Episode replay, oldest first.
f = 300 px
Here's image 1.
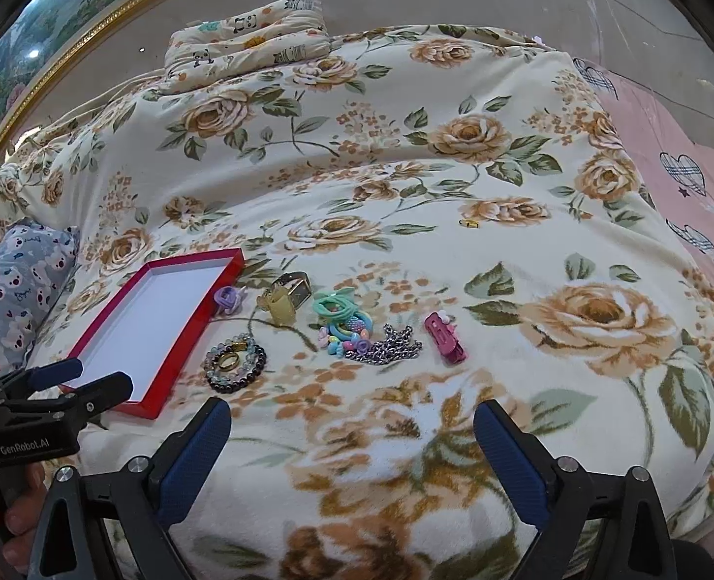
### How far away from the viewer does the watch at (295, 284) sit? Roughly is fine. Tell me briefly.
336 mm.

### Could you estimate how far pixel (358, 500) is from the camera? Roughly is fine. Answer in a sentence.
The camera is 141 mm from pixel (358, 500).

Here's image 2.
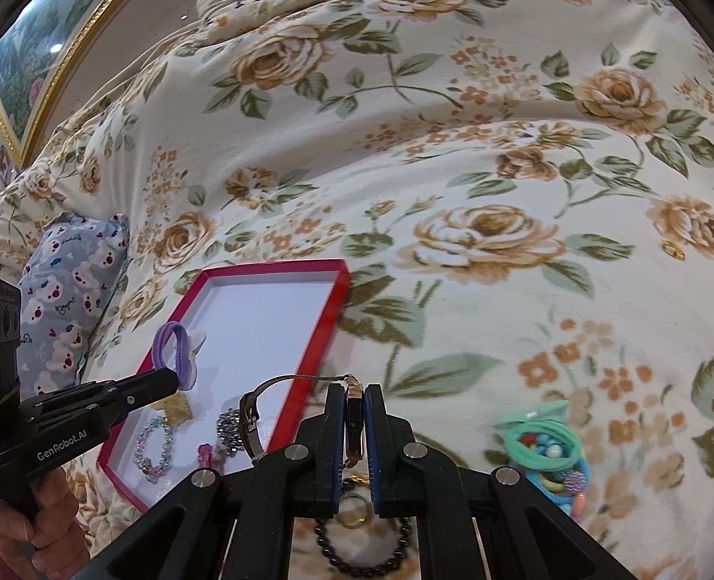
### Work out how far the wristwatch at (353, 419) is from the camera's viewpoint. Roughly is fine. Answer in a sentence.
That's 111 mm.

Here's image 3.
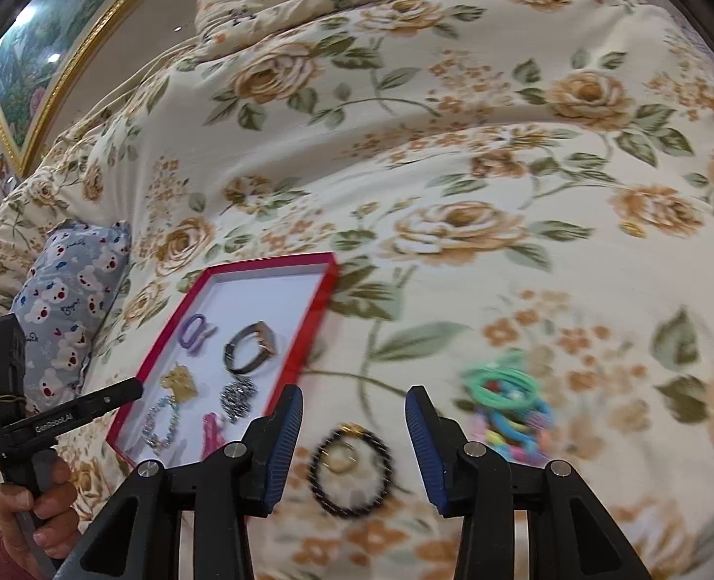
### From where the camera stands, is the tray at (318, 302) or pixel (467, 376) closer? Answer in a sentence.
Pixel (467, 376) is the nearer one.

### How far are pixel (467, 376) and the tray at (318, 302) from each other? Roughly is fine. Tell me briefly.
Somewhere around 164 mm.

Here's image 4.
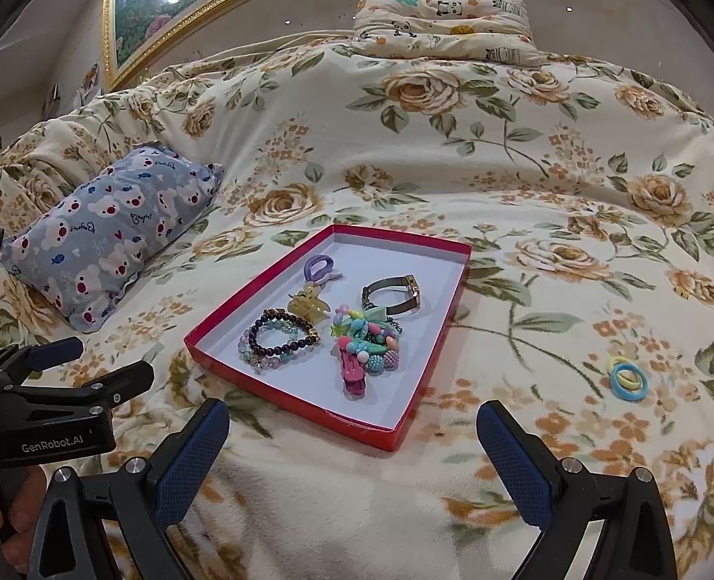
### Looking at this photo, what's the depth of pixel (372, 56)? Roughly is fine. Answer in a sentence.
It's 557 mm away.

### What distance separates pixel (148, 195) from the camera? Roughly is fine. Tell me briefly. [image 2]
Somewhere near 526 mm.

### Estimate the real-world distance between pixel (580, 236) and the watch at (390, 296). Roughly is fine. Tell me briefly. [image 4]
About 358 mm, straight-line.

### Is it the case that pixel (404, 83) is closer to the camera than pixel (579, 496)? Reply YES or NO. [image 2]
NO.

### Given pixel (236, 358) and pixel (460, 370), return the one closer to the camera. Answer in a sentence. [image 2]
Pixel (460, 370) is in front.

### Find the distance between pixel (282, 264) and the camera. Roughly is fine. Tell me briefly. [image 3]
Roughly 370 mm from the viewpoint.

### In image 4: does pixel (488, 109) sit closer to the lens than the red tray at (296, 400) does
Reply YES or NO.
NO.

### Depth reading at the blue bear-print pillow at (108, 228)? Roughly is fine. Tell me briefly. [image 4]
Depth: 448 mm.

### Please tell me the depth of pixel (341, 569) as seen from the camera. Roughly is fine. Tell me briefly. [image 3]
Looks like 117 mm.

